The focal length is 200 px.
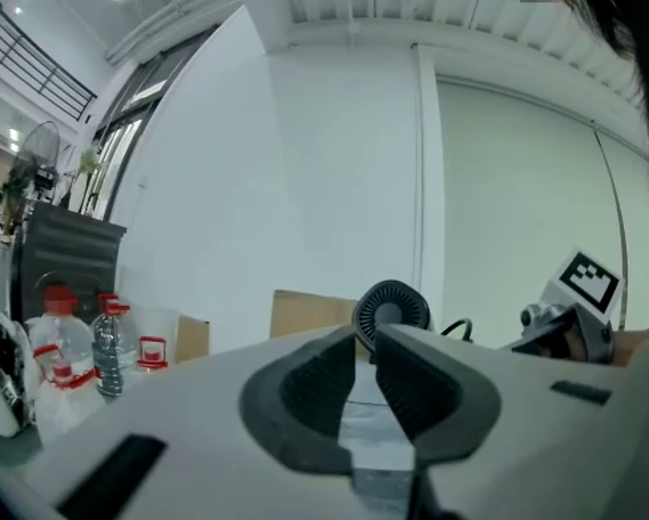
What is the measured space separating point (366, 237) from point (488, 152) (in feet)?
3.143

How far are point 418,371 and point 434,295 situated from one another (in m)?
0.738

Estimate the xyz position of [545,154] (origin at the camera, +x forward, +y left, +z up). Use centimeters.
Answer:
(71.7, -145.6, 66.5)

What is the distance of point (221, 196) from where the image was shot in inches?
39.81

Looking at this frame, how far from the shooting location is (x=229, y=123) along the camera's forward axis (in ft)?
3.507

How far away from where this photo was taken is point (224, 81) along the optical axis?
3.799 ft

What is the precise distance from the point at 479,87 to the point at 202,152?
1967mm

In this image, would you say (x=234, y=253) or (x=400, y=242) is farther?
(x=234, y=253)

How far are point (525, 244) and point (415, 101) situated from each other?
1023mm

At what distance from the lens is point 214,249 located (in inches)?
38.90

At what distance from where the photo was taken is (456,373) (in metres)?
0.060

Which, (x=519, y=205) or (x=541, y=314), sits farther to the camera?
(x=519, y=205)

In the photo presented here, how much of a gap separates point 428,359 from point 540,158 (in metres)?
1.640

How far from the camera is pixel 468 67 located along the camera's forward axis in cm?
78.6

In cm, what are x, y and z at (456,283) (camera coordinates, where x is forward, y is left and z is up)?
(85.2, -63.6, -13.7)

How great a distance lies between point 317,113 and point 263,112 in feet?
1.140

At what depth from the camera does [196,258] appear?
3.329 ft

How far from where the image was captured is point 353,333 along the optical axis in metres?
0.108

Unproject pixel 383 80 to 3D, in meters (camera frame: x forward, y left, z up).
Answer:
(0.862, -0.305, 1.053)

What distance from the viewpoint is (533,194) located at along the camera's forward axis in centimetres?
75.0
